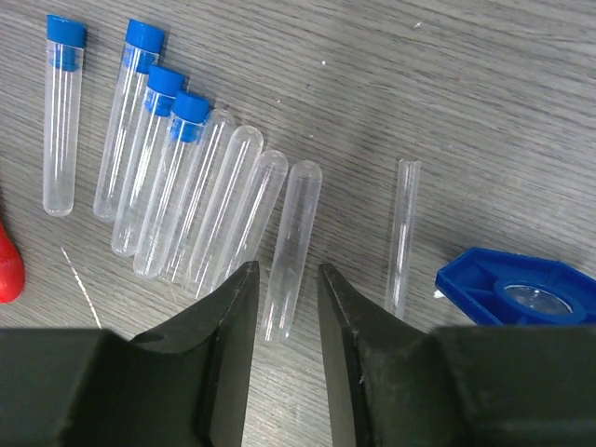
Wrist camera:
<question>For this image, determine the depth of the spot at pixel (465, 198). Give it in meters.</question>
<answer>0.130m</answer>
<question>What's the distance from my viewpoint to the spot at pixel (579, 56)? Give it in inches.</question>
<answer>4.4in</answer>
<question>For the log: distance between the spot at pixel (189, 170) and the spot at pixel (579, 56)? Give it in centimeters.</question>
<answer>14.0cm</answer>
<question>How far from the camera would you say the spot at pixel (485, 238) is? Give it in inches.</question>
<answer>5.2in</answer>
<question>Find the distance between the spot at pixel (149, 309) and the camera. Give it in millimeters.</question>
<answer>181mm</answer>
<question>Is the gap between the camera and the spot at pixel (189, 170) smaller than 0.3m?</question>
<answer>Yes</answer>
